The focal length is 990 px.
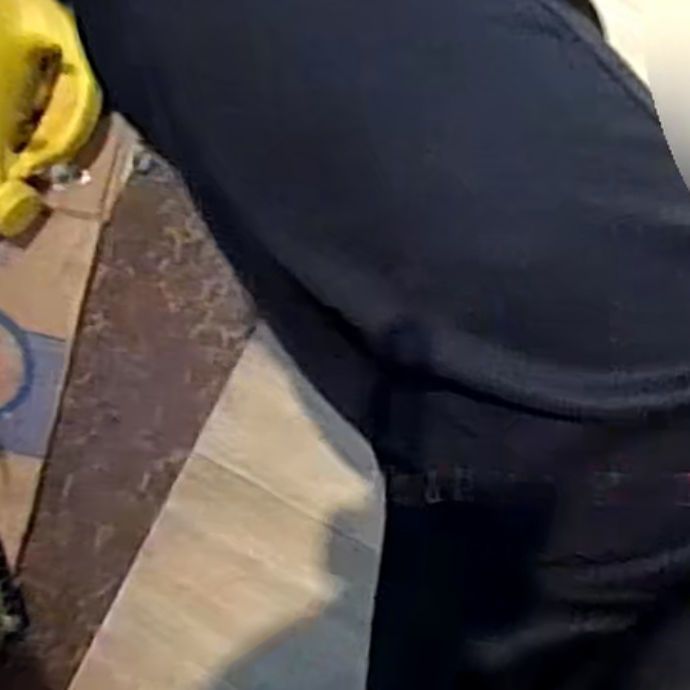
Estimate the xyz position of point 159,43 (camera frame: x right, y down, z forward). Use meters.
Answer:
(-0.052, -0.085, 0.285)

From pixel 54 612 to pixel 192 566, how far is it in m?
0.104

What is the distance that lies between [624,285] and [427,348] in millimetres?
65

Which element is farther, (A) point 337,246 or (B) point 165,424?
(B) point 165,424

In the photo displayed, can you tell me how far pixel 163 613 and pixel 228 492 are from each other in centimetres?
10.1

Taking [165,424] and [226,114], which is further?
[165,424]

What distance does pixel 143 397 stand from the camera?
79.3cm

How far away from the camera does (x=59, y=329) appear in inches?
31.53

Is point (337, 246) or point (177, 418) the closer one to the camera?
point (337, 246)

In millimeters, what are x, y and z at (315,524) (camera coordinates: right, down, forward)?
(-21, 139, 773)

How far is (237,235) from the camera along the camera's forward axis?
311 mm

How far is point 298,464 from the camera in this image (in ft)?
2.519

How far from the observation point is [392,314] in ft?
0.983

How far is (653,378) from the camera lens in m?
0.301

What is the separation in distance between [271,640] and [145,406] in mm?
205

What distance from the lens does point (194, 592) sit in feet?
2.518

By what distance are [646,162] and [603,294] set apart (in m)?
0.043

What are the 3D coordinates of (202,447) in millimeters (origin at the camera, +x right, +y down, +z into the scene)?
(-107, 79, 778)

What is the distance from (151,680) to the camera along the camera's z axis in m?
0.767

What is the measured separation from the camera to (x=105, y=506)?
77.8cm

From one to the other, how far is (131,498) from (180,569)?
0.066m
